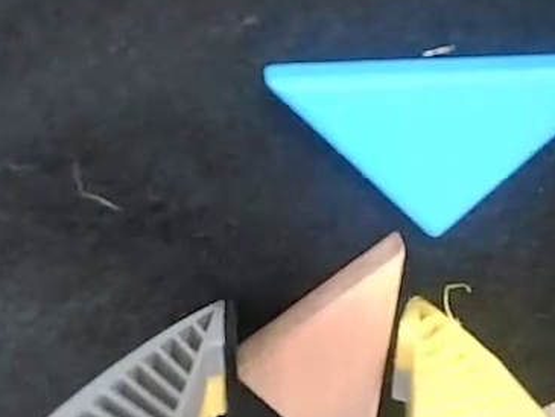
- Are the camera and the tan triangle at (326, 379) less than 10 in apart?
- yes
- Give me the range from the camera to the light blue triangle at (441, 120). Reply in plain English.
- The camera is separated from the light blue triangle at (441, 120) by 4.3 in.
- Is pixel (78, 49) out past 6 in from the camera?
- no
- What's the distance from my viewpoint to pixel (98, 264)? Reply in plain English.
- From the viewpoint of this photo, pixel (98, 264) is 4.9 in away.
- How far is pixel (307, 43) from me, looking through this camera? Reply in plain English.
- The range from the camera to pixel (307, 43) is 4.2 in.
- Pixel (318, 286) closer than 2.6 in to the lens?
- no
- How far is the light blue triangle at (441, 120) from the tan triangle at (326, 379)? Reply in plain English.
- The vector from the light blue triangle at (441, 120) to the tan triangle at (326, 379) has a length of 2.1 in.
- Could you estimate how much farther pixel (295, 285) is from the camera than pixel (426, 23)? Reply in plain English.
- Along the optical axis, pixel (295, 285) lies beyond pixel (426, 23) by 0.8 in.
